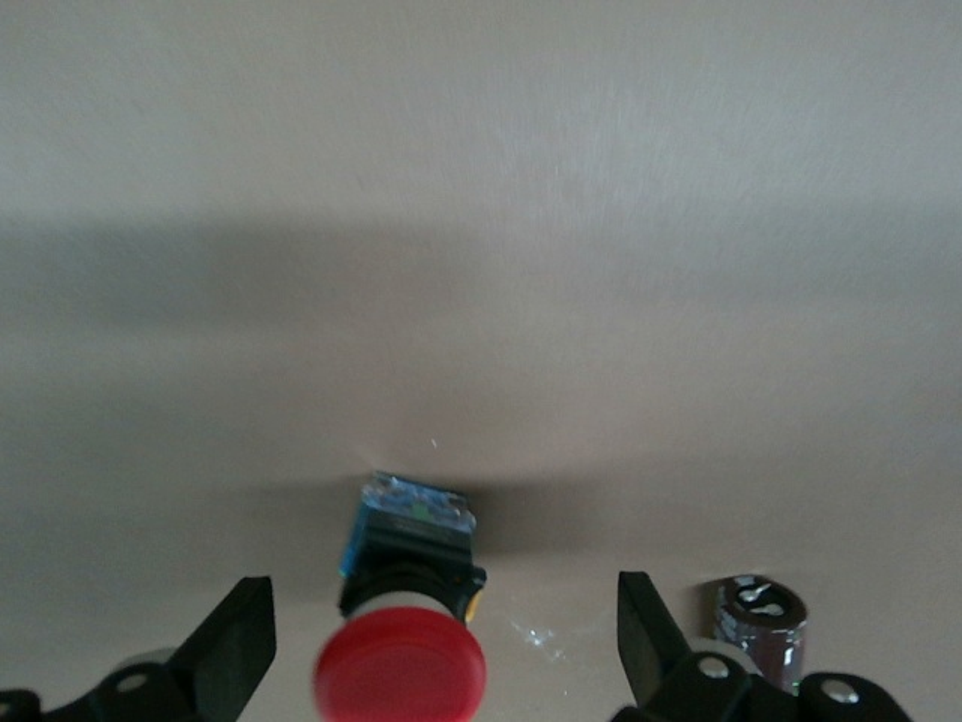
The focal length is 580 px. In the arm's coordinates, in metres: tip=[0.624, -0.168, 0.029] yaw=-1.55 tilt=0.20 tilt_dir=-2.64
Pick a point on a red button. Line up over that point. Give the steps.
Red button: at (402, 674)
Spot straight below the gripper: (449, 587)
Offset right in the picture ≈ -0.012 m
Offset up in the picture ≈ 0.007 m (measured parallel to the ground, though from here the point appears below the landing spot)
Picture right, in the arm's axes = (cos(yaw), sin(yaw)) = (cos(-1.55), sin(-1.55)) = (0.021, -1.000)
Picture up, in the arm's axes = (-sin(yaw), cos(yaw)) = (1.000, 0.021)
Move = offset right * picture right + offset up * picture up = -0.012 * (0.021, -1.000) + 0.007 * (1.000, 0.021) = (0.007, 0.012) m
Goal = tip + move = (0.624, -0.168) + (0.007, 0.012) = (0.631, -0.156) m
Length of the move = sqrt(0.007^2 + 0.012^2) = 0.014 m
Lined up to begin with (within 0.02 m)? 0.014 < 0.02, so yes
